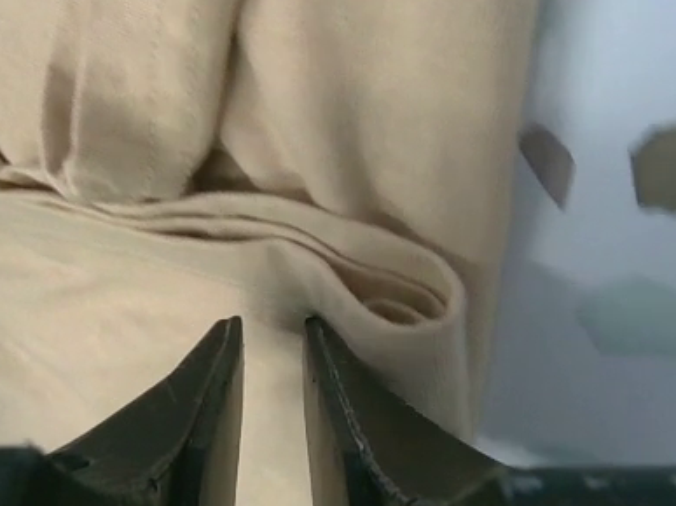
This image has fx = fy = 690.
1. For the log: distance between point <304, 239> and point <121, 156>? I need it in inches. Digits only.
1.8
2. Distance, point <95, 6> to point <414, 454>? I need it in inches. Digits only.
4.4
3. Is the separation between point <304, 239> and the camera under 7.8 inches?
yes
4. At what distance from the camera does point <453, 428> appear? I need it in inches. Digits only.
5.3
